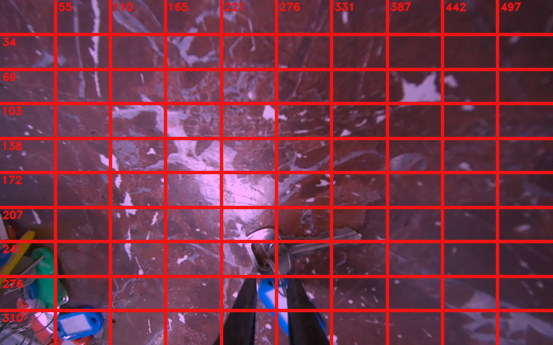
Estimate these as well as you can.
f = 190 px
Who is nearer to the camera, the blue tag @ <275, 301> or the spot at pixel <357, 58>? The spot at pixel <357, 58>.
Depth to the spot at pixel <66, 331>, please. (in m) About 0.159 metres.
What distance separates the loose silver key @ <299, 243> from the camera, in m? About 0.091 metres.
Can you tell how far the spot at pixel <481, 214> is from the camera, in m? About 0.071 metres.
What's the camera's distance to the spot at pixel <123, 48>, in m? About 0.080 metres.
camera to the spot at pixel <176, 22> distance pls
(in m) About 0.072 metres.
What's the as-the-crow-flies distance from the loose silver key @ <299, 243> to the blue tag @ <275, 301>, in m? About 0.038 metres.
